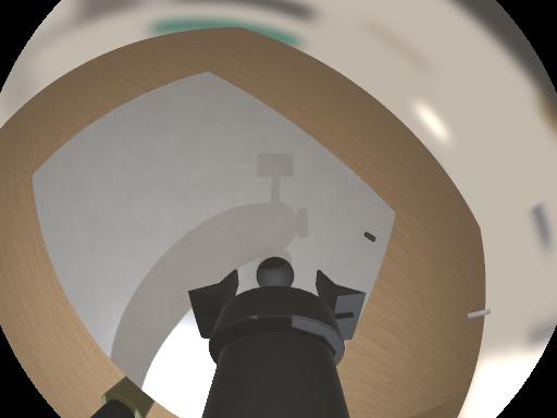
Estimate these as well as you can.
the ball @ (274, 272) distance from lens: 0.285 meters
the surface at (257, 232) distance from lens: 0.376 meters
the surface at (138, 99) distance from lens: 0.432 meters
the surface at (406, 272) distance from lens: 1.331 meters
the surface at (444, 307) distance from lens: 1.325 meters
the surface at (103, 303) distance from lens: 0.206 meters
